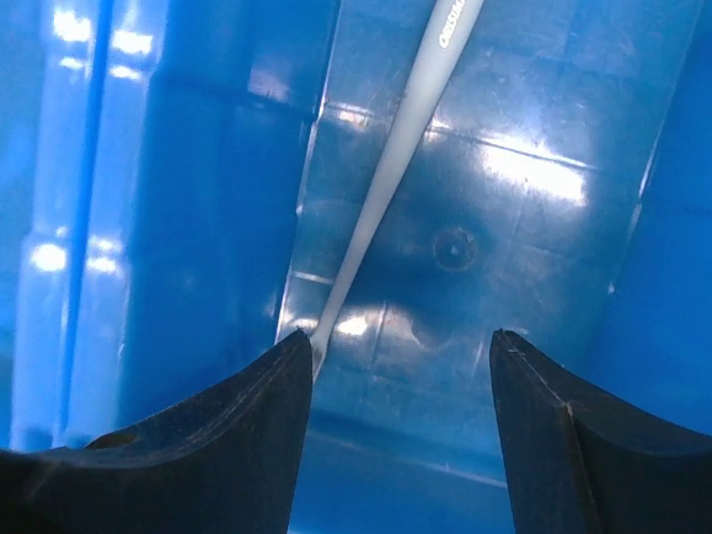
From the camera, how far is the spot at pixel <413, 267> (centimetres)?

The spot at pixel <413, 267> appears at a camera distance of 21.0cm.

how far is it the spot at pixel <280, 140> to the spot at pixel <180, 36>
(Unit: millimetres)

The actual distance between the spot at pixel <280, 140> and the spot at pixel <180, 36> is close to 70mm.

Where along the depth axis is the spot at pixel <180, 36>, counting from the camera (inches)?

The range from the camera to the spot at pixel <180, 36> is 4.2in.

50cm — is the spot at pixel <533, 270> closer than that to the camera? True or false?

true

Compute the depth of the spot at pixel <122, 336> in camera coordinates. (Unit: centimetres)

The spot at pixel <122, 336> lies at roughly 11.3cm from the camera.

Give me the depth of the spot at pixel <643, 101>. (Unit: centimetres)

In this image, the depth of the spot at pixel <643, 101> is roughly 18.2cm.

